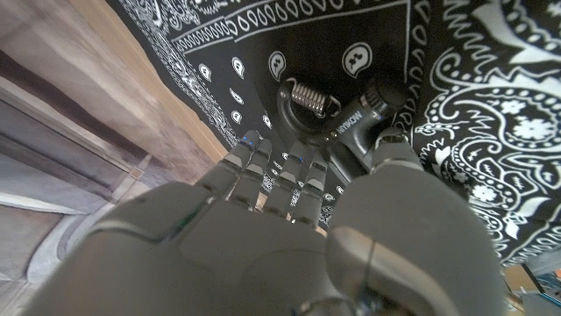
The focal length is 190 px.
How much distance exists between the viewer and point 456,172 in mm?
106

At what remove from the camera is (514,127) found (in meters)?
0.078

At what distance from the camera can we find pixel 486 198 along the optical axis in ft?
0.348

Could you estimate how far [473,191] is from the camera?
4.24 inches

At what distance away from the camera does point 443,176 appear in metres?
0.113

